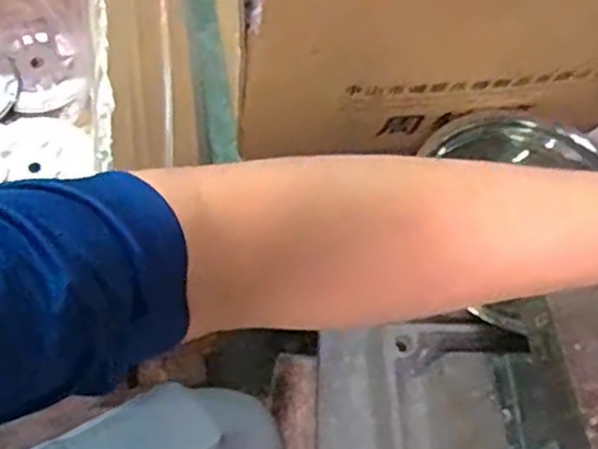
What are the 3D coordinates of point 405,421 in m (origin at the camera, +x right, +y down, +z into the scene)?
(0.089, 0.170, 0.671)

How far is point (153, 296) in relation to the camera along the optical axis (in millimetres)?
323

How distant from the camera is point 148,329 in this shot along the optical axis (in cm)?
32.9

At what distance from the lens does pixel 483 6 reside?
0.61 m

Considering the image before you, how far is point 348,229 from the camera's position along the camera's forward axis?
1.097 feet

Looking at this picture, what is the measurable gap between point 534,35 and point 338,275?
1.353 feet

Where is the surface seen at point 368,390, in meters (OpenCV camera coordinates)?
(0.063, 0.155, 0.720)

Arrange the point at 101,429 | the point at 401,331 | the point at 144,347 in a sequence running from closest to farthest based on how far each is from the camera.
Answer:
1. the point at 144,347
2. the point at 101,429
3. the point at 401,331

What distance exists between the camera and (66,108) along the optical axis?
0.87 m

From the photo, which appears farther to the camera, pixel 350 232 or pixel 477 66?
pixel 477 66

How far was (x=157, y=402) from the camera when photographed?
643 mm

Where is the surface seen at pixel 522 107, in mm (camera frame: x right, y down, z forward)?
(220, -117, 775)

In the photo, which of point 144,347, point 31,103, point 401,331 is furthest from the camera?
point 31,103

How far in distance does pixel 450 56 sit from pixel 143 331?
1.473 feet

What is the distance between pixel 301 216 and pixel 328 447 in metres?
0.41

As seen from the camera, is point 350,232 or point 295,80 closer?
point 350,232

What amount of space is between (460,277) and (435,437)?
13.34 inches

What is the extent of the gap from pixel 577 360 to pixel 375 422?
30.8 cm

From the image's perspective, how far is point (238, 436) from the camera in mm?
657

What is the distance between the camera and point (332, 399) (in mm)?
702

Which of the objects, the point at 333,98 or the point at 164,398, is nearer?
the point at 164,398

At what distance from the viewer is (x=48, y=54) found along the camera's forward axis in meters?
0.90

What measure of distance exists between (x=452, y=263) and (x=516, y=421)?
370 mm
